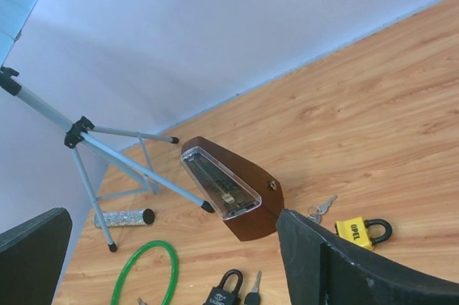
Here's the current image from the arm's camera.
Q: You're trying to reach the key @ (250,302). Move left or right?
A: Right.
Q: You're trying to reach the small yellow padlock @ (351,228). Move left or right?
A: Right.
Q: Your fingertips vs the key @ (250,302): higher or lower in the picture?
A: Higher.
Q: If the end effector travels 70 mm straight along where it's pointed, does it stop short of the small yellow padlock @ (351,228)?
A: Yes.
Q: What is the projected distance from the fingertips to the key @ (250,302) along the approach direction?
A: ~10.7 cm.
